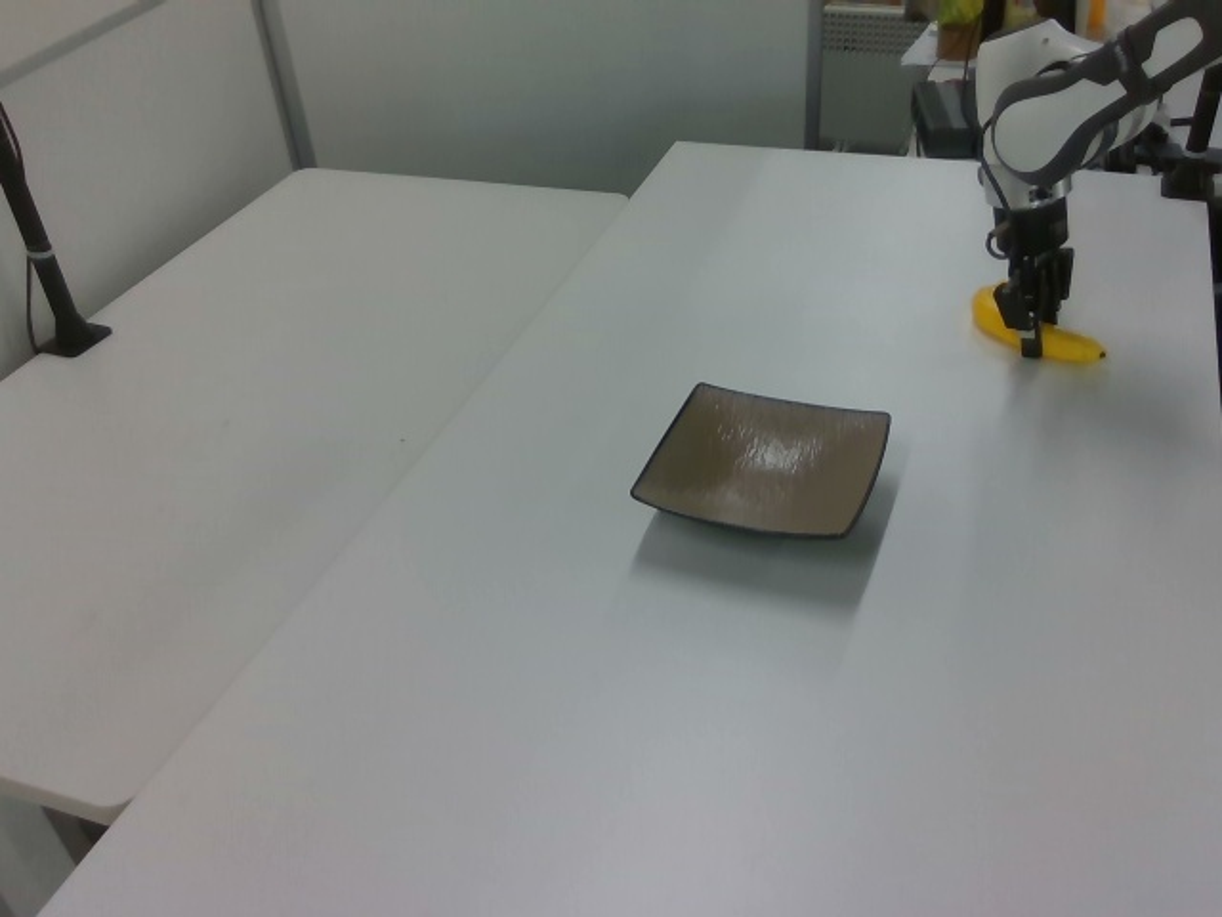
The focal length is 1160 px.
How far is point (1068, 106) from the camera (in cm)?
105.4
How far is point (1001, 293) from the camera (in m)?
1.273
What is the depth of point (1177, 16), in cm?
96.5
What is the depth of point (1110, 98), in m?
1.027
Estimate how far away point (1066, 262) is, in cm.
132.7
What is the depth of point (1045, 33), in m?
1.156
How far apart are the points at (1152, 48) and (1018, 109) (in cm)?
12.9
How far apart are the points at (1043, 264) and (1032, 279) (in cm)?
2.8
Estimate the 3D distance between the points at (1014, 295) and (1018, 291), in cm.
0.6
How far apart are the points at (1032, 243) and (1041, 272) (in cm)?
4.1
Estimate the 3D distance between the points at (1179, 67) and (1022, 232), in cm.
28.8
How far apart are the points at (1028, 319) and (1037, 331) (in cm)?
3.4
